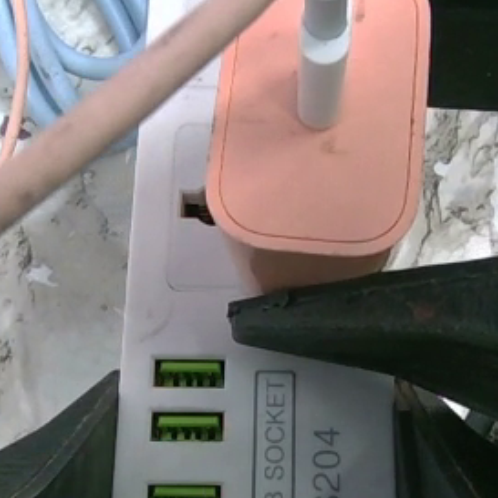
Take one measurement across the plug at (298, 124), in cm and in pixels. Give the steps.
Physical span ≈ 2.7 cm
Opposite edges: (215, 120), (423, 132)
Span in the image = √((423 − 215)² + (132 − 120)²) = 208 px
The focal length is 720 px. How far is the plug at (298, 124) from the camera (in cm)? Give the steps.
Distance = focal length × physical span ÷ span in the image = 720 × 2.7 ÷ 208 = 9.3 cm
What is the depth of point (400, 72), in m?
0.095
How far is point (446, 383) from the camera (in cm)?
11.8
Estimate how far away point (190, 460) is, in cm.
12.2
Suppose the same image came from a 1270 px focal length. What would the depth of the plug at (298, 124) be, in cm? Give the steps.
Distance = focal length × physical span ÷ span in the image = 1270 × 2.7 ÷ 208 = 16.5 cm
